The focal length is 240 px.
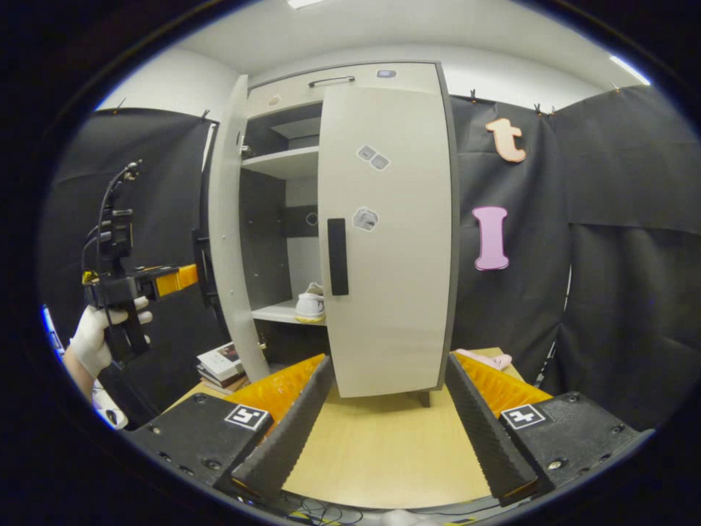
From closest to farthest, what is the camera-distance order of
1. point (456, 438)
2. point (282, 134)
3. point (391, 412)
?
1. point (456, 438)
2. point (391, 412)
3. point (282, 134)

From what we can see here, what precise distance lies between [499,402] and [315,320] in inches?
18.61

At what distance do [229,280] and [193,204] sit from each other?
2.625 feet

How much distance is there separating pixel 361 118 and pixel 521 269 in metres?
0.976

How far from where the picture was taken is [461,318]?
97.5cm

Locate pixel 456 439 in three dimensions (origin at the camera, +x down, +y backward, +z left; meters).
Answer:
(0.521, -0.388, -0.249)

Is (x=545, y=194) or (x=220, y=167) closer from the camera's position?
(x=220, y=167)

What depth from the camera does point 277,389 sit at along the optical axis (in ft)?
0.329

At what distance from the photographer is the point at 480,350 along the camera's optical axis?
917mm

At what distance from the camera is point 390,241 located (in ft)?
1.357

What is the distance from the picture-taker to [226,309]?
0.460 m

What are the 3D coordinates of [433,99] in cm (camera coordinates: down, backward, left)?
(-40.1, -35.9, -15.8)

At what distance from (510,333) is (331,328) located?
995mm

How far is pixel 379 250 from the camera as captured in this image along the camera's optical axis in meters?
0.415

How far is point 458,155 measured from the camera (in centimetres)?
85.9

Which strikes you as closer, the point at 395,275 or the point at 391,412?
the point at 395,275

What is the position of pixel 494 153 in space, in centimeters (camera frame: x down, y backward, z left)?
(-58.3, -80.5, -63.3)

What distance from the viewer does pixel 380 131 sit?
36.7cm

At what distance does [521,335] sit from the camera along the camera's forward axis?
0.906 m

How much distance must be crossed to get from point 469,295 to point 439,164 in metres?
0.773

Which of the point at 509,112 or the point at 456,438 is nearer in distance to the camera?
the point at 456,438

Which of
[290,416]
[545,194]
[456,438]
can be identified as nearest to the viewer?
[290,416]

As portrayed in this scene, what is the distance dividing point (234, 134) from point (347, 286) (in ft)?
1.553
